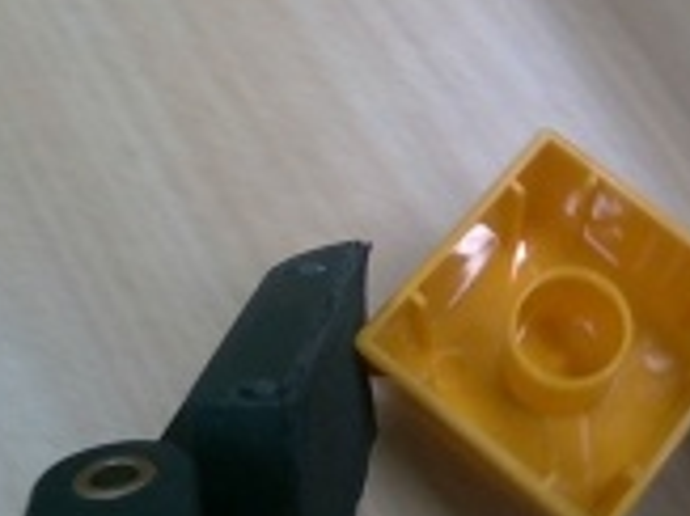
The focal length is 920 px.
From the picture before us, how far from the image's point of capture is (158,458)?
0.071 meters

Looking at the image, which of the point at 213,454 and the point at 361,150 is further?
the point at 361,150

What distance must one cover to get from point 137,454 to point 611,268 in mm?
48

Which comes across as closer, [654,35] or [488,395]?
[488,395]

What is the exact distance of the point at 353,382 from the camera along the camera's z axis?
87 mm

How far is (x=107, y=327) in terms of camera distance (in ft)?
0.400

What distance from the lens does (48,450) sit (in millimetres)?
118

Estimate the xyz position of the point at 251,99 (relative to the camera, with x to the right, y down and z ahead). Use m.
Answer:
(-0.012, -0.022, 0.130)

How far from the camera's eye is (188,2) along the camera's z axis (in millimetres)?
137

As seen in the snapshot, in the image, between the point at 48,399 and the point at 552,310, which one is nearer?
the point at 552,310

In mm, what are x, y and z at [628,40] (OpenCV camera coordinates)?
(40, -31, 126)

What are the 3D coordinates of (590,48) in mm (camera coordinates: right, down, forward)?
(35, -30, 126)

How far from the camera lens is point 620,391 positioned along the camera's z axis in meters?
0.088

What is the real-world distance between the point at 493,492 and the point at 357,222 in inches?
1.53

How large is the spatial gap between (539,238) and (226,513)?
0.042 meters

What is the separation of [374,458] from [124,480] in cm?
4.7

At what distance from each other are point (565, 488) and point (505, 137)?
5.5 cm

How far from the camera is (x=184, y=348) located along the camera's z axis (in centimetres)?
12.0

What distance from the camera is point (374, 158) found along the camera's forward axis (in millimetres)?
125

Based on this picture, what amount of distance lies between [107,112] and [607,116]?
0.225ft

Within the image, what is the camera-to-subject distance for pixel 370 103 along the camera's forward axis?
0.128 m
